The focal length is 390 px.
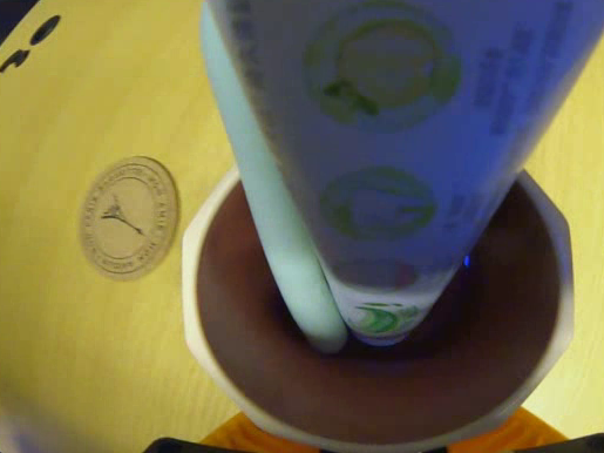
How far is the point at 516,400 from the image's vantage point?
0.060 m

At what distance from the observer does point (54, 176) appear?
10.77 inches

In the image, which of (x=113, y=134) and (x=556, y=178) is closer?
(x=556, y=178)

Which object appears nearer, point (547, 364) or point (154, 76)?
point (547, 364)

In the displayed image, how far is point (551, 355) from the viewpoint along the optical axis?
2.19 inches

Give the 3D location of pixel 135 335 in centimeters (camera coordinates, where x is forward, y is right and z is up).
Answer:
(22.6, -11.4, -8.3)

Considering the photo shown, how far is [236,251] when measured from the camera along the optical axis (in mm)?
83

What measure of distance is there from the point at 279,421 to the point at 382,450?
2.3 cm

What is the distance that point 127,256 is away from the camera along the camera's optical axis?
0.238m

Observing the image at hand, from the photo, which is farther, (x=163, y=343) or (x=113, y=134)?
(x=113, y=134)

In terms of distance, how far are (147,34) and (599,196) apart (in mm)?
399

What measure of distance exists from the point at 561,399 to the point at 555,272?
0.576 ft

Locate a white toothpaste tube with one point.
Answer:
(412, 17)

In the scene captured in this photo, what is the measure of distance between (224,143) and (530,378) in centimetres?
22.9

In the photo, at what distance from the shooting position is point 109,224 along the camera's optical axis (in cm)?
24.8

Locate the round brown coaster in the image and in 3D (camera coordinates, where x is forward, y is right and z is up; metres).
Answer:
(129, 216), at (0.245, -0.122, 0.005)

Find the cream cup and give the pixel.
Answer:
(212, 346)

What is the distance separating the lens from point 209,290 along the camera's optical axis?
7.6 centimetres

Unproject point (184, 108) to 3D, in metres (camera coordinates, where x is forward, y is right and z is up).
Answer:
(0.257, -0.090, 0.095)

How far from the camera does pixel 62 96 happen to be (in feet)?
0.977

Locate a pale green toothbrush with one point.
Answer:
(265, 194)
